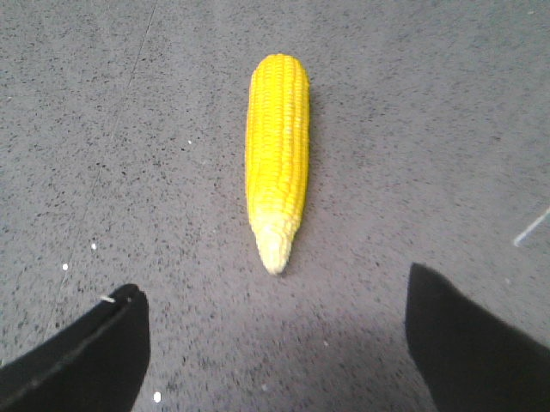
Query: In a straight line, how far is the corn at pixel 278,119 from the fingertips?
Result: roughly 21.3 cm
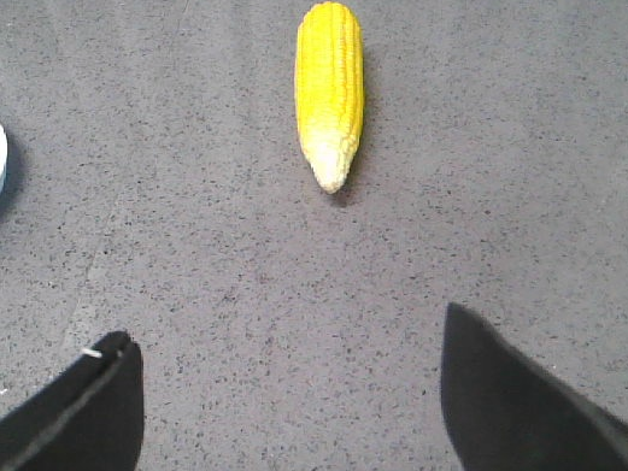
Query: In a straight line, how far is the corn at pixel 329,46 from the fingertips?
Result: roughly 33.5 cm
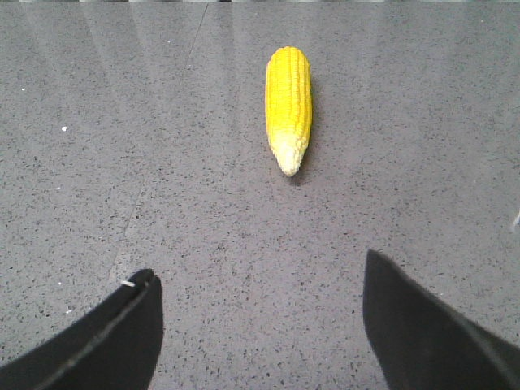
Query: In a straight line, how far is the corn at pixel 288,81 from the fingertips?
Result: roughly 32.6 cm
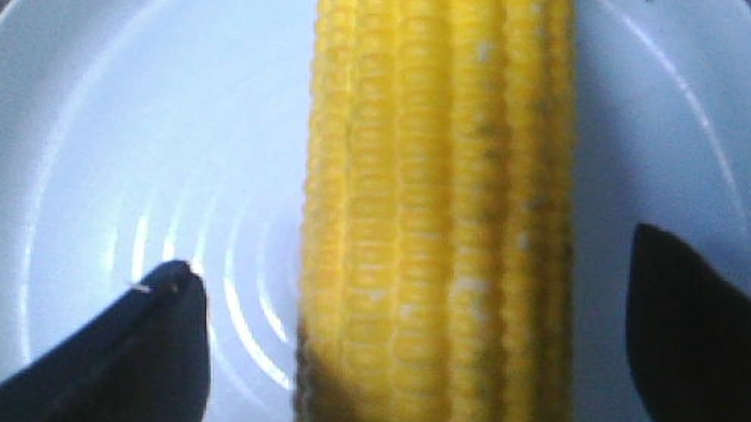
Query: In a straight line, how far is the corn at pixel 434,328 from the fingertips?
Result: roughly 0.8 cm
